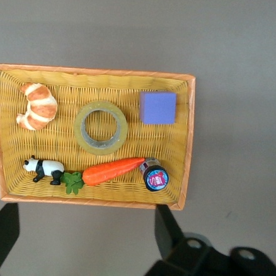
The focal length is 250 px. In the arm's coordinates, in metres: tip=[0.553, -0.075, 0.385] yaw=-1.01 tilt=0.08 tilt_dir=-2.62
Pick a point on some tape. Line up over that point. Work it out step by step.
Tape: pixel (101, 126)
Going straight down, the gripper lands at: (98, 126)
Offset right in the picture ≈ 0.006 m
Offset up in the picture ≈ -0.001 m
Picture right, in the arm's axes = (cos(yaw), sin(yaw)) = (cos(-1.01), sin(-1.01)) = (0.532, -0.847)
Picture up, in the arm's axes = (-sin(yaw), cos(yaw)) = (0.847, 0.532)
Move = offset right × picture right + offset up × picture up = 0.006 × (0.532, -0.847) + (-0.001) × (0.847, 0.532) = (0.002, -0.006) m
New position = tip + move = (0.553, -0.075) + (0.002, -0.006) = (0.555, -0.081) m
Length of the move = √(0.002² + (-0.006)²) = 0.006 m
Lined up before moving (within 0.02 m)? 0.006 < 0.02, so yes
